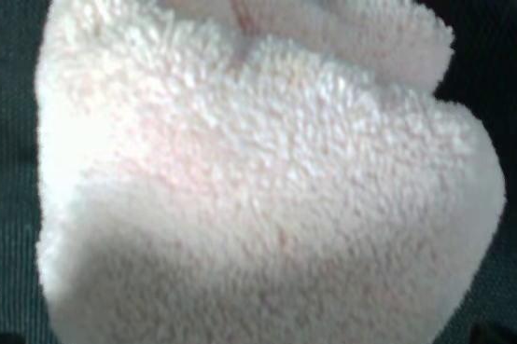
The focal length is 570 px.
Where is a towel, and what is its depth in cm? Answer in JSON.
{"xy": [255, 233], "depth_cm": 8.9}
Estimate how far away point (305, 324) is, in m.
0.097
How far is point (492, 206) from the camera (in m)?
0.111
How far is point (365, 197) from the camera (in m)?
0.090
